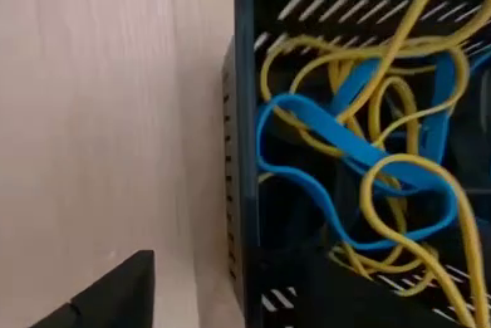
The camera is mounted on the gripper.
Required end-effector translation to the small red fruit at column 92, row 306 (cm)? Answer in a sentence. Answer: I can't answer that: there isn't a small red fruit in the photo.
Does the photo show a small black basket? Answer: yes
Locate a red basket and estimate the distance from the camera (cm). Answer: I'd need a view that shows the red basket, and this one doesn't.
